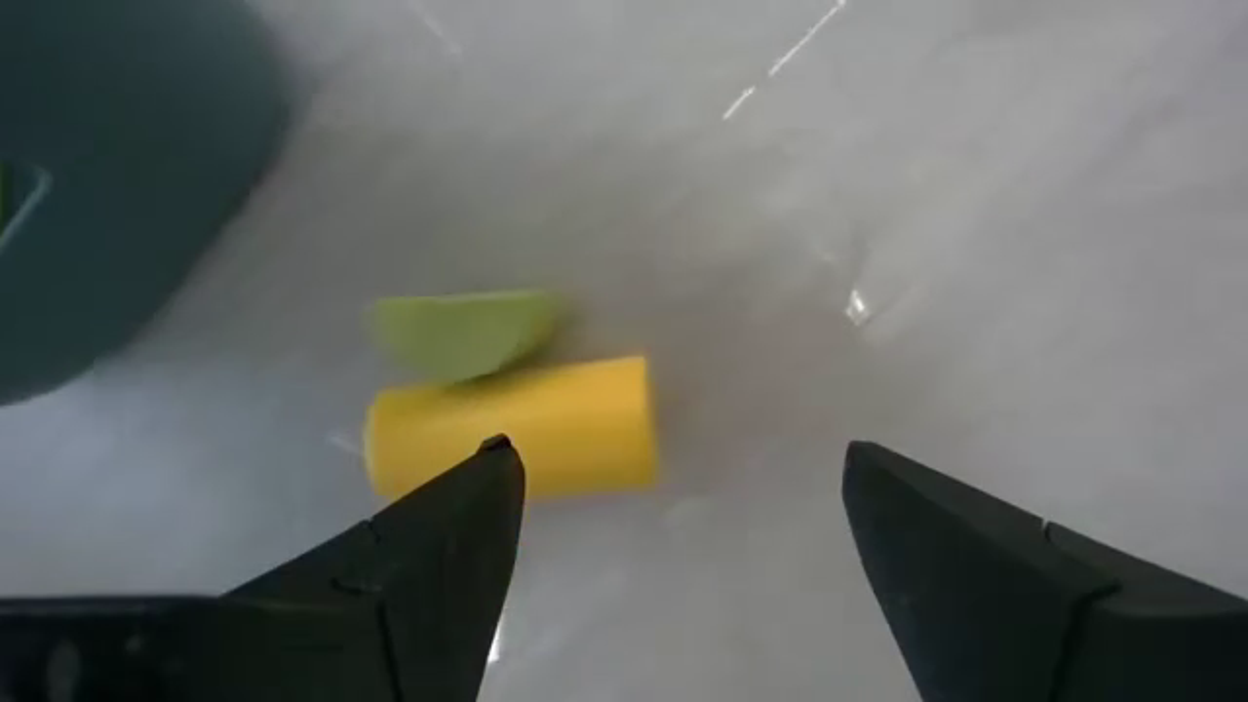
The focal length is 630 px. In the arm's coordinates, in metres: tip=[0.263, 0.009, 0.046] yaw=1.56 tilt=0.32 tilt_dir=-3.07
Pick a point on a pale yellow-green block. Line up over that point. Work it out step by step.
Pale yellow-green block: at (465, 332)
Where the gripper would land: (675, 424)
Gap right in the image ≈ -0.047 m
Gap up in the image ≈ 0.024 m
Image right, in the arm's axes = (cos(yaw), sin(yaw)) = (cos(1.56), sin(1.56)) = (0.011, 1.000)
Image up, in the arm's axes = (-sin(yaw), cos(yaw)) = (-1.000, 0.011)
Move = gap right × image right + gap up × image up = -0.047 × (0.011, 1.000) + 0.024 × (-1.000, 0.011) = (-0.025, -0.047) m
New position = tip + move = (0.263, 0.009) + (-0.025, -0.047) = (0.238, -0.038) m
Length of the move = √((-0.025)² + (-0.047)²) = 0.053 m
Lined up before the move (within 0.02 m)? 0.053 ≥ 0.02, so no
